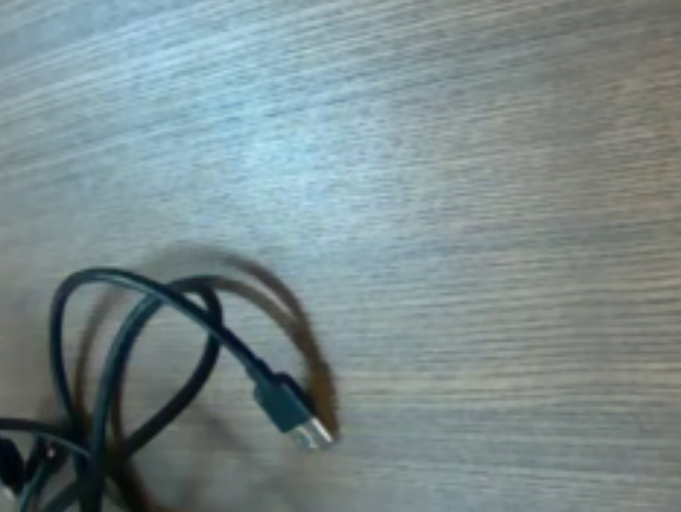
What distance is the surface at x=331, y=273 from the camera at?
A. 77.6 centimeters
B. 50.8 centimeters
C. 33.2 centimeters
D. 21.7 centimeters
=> C
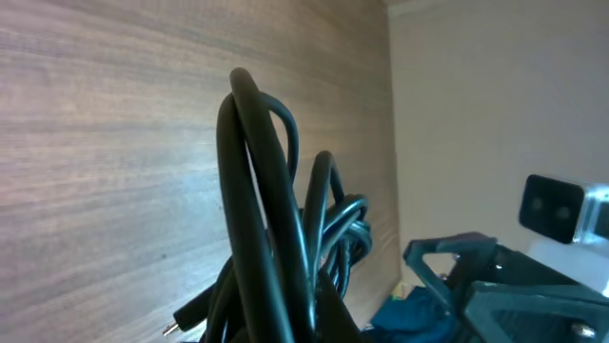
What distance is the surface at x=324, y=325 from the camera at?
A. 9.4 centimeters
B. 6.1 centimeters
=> B
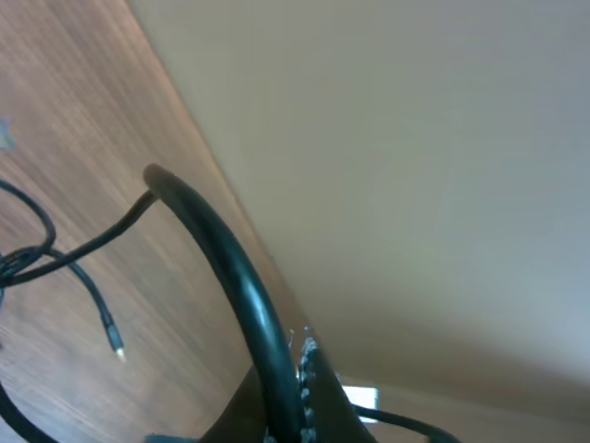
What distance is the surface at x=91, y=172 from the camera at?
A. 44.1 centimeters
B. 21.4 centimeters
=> A
